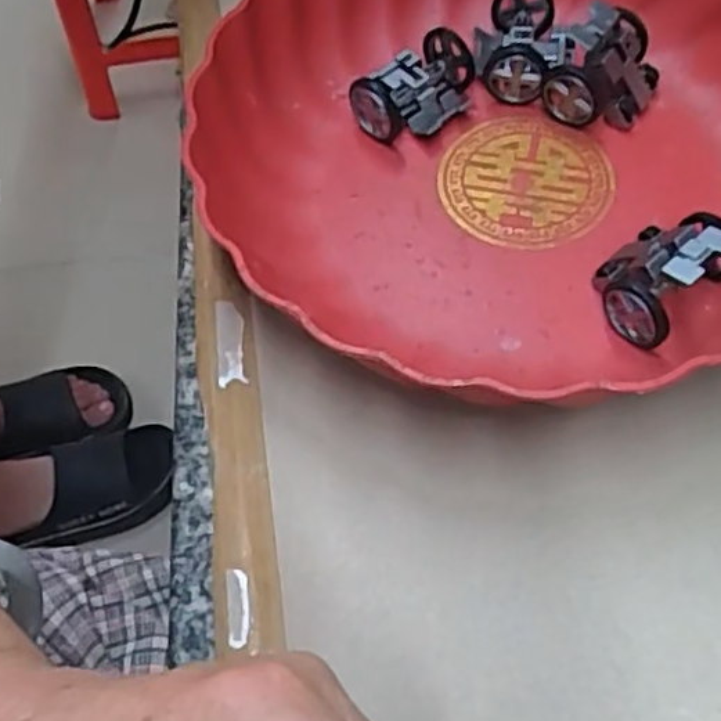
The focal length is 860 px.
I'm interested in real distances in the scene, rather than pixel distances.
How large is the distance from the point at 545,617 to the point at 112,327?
3.865 ft

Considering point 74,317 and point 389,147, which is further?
point 74,317

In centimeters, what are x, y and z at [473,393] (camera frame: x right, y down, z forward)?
(3.5, 1.0, 25.7)

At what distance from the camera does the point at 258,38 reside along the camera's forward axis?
355mm

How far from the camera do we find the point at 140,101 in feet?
4.839

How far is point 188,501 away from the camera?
0.304 m

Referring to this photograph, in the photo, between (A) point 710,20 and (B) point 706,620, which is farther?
(A) point 710,20

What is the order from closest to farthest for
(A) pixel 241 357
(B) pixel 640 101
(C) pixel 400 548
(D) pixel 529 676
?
(D) pixel 529 676 → (C) pixel 400 548 → (A) pixel 241 357 → (B) pixel 640 101

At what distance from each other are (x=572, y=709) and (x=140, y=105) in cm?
141.4

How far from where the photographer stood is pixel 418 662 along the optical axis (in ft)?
0.847

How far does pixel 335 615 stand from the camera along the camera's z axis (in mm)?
268

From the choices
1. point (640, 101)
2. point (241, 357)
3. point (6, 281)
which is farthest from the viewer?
point (6, 281)

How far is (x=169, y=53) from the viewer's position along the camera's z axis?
135.1 centimetres

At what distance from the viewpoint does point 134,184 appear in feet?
4.800

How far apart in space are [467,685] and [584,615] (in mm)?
43

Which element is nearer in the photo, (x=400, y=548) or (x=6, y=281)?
(x=400, y=548)

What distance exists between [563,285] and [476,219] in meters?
0.047

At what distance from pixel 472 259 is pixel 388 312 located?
42 mm

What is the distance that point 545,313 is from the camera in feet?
1.042

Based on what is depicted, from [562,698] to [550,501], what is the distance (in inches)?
2.47

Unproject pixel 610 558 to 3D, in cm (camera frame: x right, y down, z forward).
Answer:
(8.1, 6.4, 26.9)

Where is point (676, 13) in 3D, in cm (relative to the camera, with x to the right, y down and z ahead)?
(14.1, -15.5, 37.7)

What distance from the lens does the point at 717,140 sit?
35.3 cm
